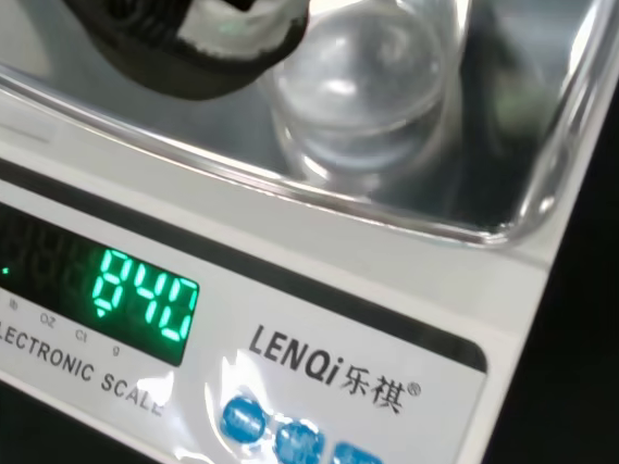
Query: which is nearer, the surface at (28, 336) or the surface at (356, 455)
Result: The surface at (356, 455)
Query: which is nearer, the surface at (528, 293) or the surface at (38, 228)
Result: The surface at (528, 293)
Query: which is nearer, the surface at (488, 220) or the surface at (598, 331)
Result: The surface at (488, 220)
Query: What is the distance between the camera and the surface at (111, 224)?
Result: About 7.4 inches
